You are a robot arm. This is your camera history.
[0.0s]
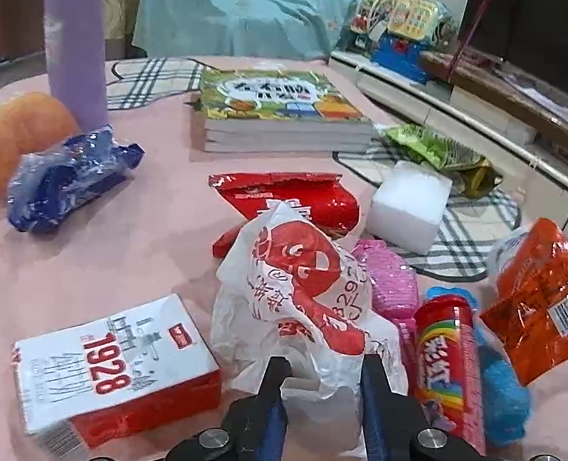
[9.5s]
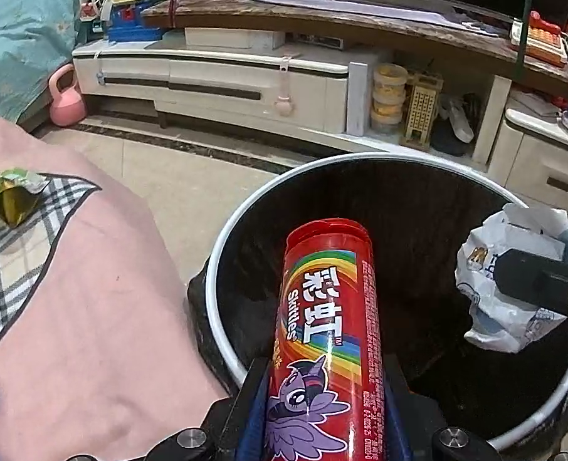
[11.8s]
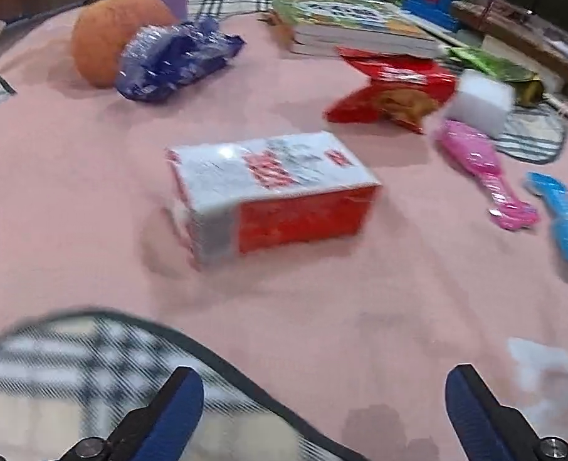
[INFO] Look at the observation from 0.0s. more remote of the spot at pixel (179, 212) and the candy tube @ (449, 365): The spot at pixel (179, 212)
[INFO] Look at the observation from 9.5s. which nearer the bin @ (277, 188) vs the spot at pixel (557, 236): The spot at pixel (557, 236)
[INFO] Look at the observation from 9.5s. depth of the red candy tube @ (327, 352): 0.096 meters
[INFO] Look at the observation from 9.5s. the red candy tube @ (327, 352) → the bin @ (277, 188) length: 0.153 meters
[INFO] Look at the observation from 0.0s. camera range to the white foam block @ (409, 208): 0.245 meters
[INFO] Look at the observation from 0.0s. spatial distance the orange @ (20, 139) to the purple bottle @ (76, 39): 0.128 meters
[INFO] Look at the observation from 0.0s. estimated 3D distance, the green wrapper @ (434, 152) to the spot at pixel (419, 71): 1.154 meters
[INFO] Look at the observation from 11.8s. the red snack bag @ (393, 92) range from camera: 0.231 meters
